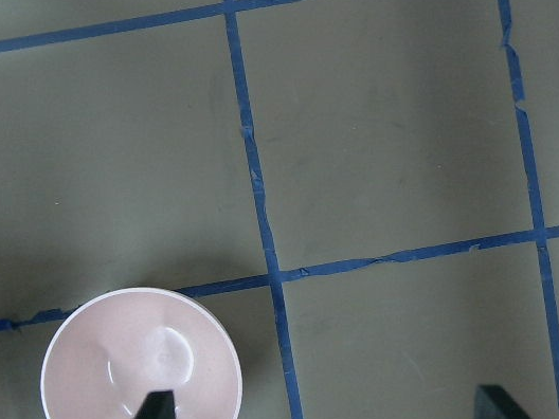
Estimate depth: the spot at pixel (12,287).

Depth: 432 mm.

Quick one: depth of the spot at pixel (213,189)?

Roughly 429 mm from the viewpoint.

Range to the spot at pixel (38,289)?

Estimated at 432 mm.

